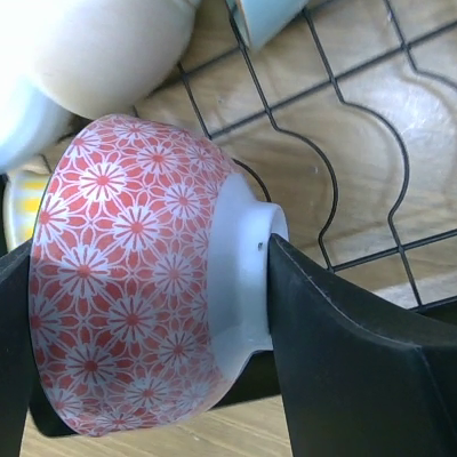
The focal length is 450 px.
the red flowered bowl width, estimated: 6.7 cm.
